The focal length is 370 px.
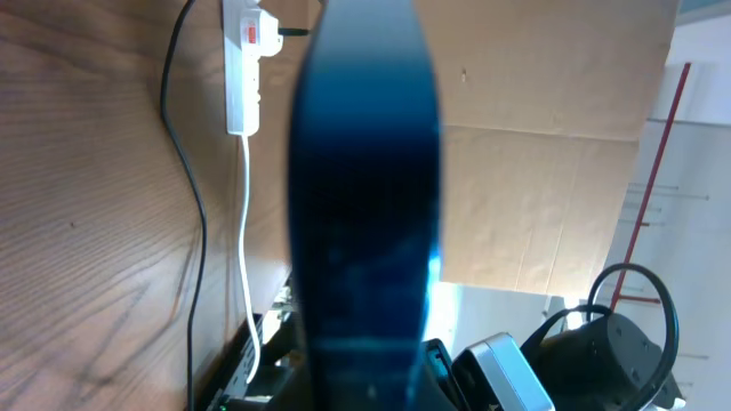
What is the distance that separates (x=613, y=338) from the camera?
0.222 metres

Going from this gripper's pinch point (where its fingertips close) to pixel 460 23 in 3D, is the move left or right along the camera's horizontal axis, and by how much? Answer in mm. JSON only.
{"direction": "right", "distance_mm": 206}

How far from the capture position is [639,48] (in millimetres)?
774

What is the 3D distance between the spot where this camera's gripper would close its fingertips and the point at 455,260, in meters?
0.915

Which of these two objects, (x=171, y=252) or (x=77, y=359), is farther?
(x=171, y=252)

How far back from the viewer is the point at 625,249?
315.9 cm

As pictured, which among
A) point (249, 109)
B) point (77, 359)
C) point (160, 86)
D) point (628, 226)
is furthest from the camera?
point (628, 226)

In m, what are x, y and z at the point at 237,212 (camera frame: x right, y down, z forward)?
(-0.194, 0.010, 0.547)

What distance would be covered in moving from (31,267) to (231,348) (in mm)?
405

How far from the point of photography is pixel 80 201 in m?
0.257

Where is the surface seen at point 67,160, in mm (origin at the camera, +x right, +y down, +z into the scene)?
(-199, -30, 244)

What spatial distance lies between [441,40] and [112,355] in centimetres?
81.9

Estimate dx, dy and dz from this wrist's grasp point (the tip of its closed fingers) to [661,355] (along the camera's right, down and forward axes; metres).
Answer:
(0.184, 0.060, 0.134)

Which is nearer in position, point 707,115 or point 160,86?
point 160,86

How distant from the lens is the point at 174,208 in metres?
0.378

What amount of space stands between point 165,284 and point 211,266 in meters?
0.106

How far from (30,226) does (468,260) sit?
89.2 cm

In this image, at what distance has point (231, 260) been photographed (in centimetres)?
54.5

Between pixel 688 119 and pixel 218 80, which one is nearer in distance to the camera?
pixel 218 80

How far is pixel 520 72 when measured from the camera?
83.3 centimetres

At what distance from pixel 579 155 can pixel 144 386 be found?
3.045 feet

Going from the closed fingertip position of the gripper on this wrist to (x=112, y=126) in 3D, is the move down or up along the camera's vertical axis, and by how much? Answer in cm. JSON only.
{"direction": "up", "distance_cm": 9.5}

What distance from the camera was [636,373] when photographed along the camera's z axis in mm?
215

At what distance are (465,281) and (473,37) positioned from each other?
0.600 meters

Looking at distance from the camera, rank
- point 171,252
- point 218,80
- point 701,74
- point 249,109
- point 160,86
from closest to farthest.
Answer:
point 160,86 < point 171,252 < point 218,80 < point 249,109 < point 701,74

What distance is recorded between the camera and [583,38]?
0.788m

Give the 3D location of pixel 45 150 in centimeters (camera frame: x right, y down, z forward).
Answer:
(-20.0, -3.5, 22.7)
